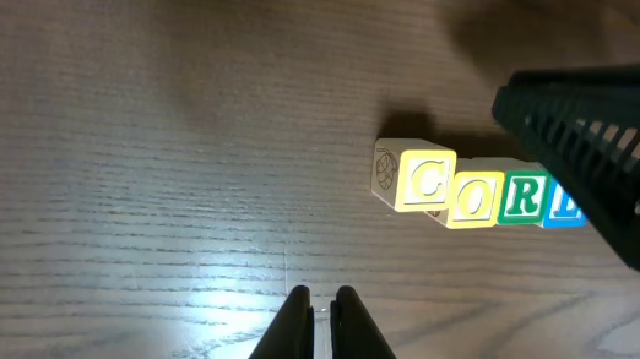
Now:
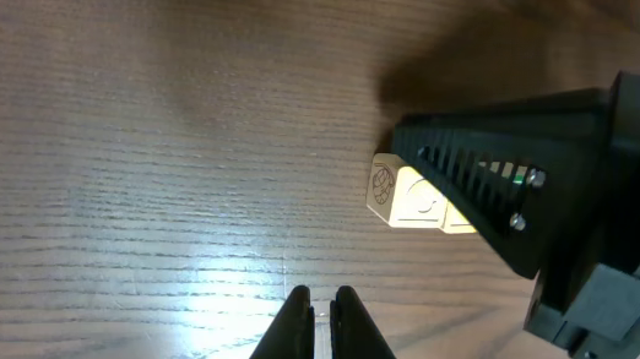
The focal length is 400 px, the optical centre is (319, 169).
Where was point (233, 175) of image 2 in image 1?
[234, 170]
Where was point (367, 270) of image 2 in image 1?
[368, 265]
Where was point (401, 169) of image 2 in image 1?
moved
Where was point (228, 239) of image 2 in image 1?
[229, 234]
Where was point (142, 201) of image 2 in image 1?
[143, 196]
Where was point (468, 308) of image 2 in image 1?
[470, 304]
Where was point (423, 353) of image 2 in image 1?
[423, 350]
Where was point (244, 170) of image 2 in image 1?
[245, 165]
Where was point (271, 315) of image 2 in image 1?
[272, 311]
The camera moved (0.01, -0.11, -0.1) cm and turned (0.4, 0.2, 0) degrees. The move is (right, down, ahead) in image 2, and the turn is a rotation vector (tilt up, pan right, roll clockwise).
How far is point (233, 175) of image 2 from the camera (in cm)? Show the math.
Match in image 1: (234, 170)
Lens distortion: small
Without the rotation = (234, 170) rotated by (-0.4, -0.2, 0) degrees = (233, 173)
Parallax in y = 173 - 175 = -2 px, too small to triangulate
Depth by eye ≈ 19.5 cm
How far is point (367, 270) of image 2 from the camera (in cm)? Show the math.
Match in image 1: (368, 265)
Lens distortion: small
Without the rotation = (368, 265) rotated by (-0.4, -0.2, 0) degrees = (367, 268)
Parallax in y = 268 - 270 = -2 px, too small to triangulate
Depth by eye ≈ 22.9 cm
